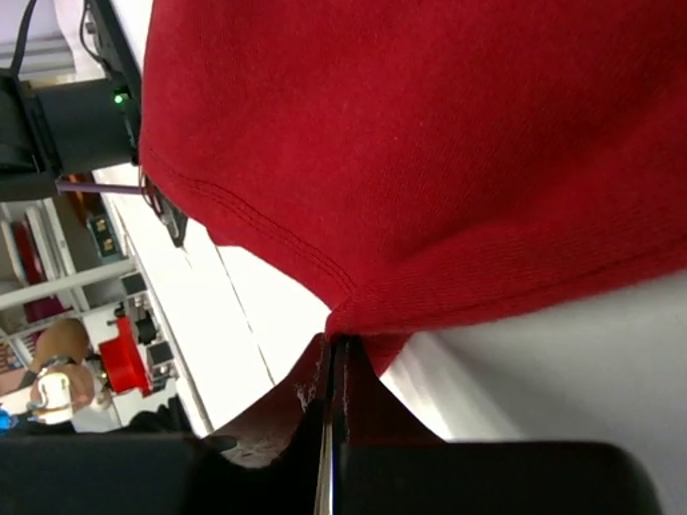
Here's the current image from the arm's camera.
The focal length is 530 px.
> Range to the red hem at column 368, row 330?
5.1in.
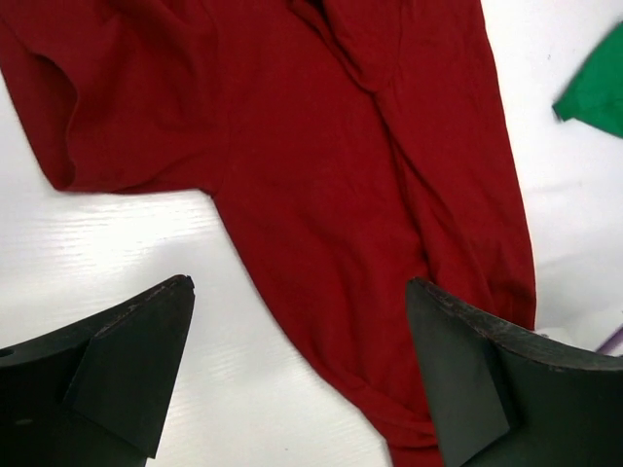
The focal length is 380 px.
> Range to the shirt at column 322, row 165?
13.1in.
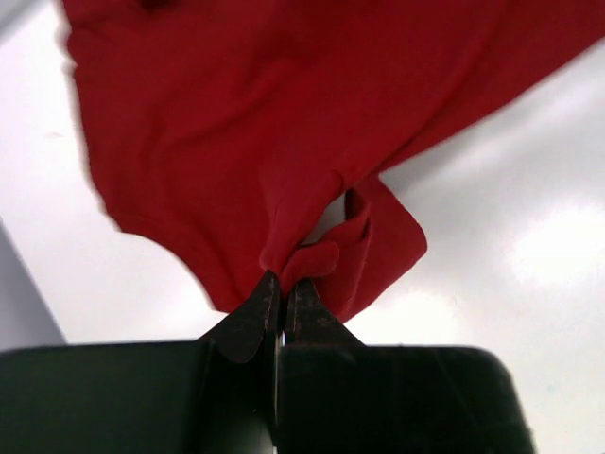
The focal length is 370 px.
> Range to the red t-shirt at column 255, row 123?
14.1in.
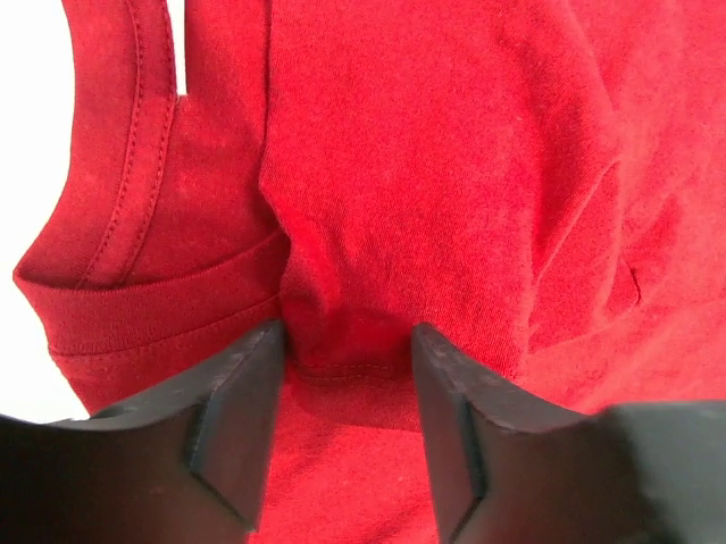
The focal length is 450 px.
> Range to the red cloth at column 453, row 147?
5.5in.
